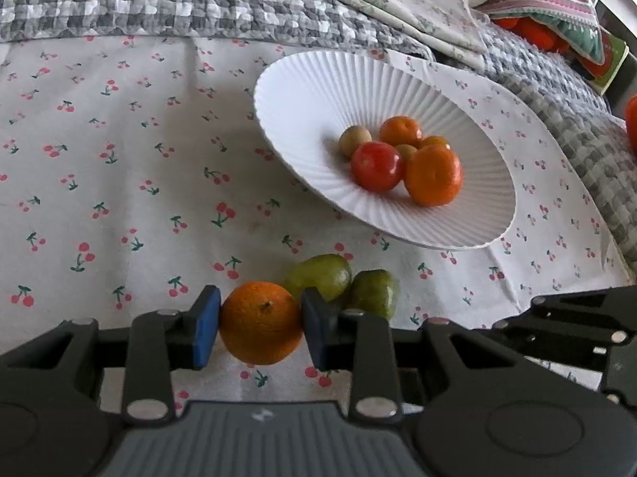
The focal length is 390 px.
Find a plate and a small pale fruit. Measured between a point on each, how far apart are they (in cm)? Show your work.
Plate: pixel (308, 96), depth ≈ 29.8 cm
Small pale fruit: pixel (355, 136), depth ≈ 27.5 cm
Difference across the image ≈ 4.7 cm
Depth difference = 29.8 - 27.5 = 2.3 cm
Total distance = √(difference across the image² + depth difference²) = √(4.7² + 2.3²) = 5.2 cm
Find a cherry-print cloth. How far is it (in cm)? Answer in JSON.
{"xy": [26, 186], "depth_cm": 21.8}
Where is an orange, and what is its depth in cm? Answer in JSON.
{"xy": [259, 315], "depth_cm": 13.1}
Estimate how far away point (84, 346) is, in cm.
8.2
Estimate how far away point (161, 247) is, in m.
0.210
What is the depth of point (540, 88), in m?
0.417
